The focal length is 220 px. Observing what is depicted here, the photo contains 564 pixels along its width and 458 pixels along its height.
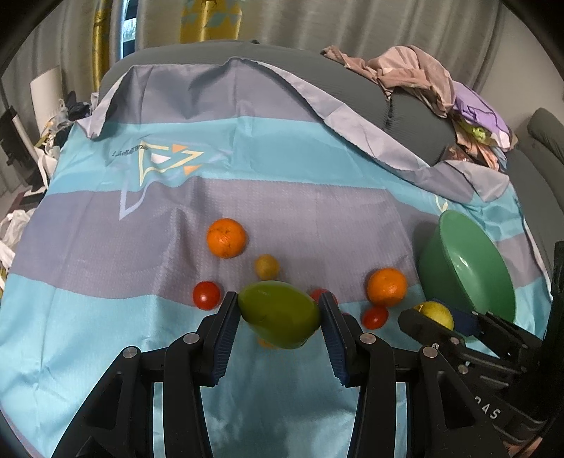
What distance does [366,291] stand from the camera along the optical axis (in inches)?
9.37

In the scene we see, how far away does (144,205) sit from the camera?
245 millimetres

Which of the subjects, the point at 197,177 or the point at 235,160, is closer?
the point at 197,177

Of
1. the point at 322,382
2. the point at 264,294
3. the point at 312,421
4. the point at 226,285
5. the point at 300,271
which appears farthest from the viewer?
the point at 300,271

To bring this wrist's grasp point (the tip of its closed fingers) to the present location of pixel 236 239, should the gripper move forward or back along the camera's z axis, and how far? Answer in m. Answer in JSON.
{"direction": "forward", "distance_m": 0.086}

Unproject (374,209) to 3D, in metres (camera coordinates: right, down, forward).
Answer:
(0.139, -0.047, 0.298)

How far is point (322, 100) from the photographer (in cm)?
39.1

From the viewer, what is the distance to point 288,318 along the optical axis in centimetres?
9.9

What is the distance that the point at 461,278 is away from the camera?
0.910 feet

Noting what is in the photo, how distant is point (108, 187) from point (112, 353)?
24.7 cm

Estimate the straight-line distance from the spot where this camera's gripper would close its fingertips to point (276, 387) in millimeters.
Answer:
98

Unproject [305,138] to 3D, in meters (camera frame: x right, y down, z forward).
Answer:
(0.053, -0.220, 0.426)

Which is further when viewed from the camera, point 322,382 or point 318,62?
point 318,62

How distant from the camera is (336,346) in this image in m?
0.079

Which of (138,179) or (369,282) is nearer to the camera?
(369,282)

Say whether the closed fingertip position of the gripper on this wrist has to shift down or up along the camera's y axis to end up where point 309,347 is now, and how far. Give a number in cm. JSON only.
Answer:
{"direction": "down", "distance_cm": 6.7}

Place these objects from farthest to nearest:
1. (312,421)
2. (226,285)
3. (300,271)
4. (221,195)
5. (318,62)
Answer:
(318,62)
(221,195)
(300,271)
(226,285)
(312,421)

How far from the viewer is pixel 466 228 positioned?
0.269 m

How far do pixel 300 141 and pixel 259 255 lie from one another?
0.291 m

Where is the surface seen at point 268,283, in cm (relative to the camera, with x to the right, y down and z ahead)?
(-0.7, 2.2, 11.2)

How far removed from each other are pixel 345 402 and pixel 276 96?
1.708 feet

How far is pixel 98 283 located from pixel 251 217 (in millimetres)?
205

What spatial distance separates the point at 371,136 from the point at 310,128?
141mm

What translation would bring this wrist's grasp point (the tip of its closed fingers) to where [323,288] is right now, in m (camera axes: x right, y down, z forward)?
(0.046, 0.016, 0.101)

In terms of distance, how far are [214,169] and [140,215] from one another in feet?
0.389

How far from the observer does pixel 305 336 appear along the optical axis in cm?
10.1

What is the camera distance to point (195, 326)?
181 mm
